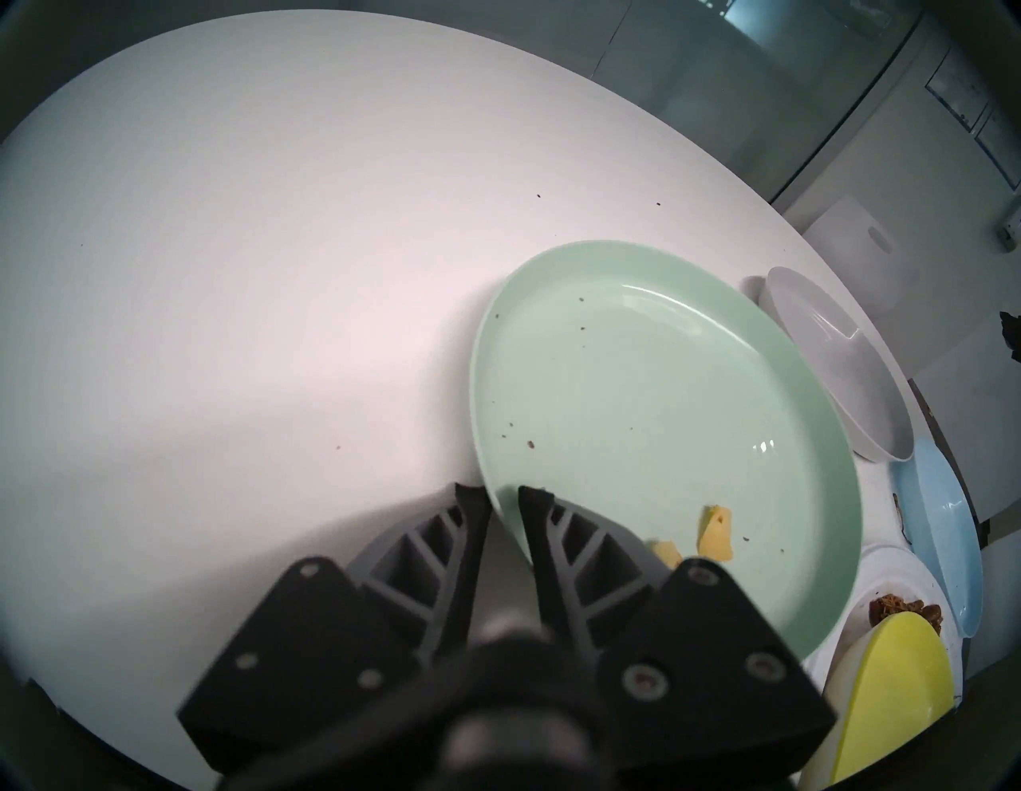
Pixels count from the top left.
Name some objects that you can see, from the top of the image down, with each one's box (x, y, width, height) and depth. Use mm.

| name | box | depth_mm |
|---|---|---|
| white plastic container | [803, 195, 116, 126] | 1220 |
| light gray bowl | [759, 267, 155, 195] | 287 |
| yellow food piece | [698, 505, 35, 57] | 149 |

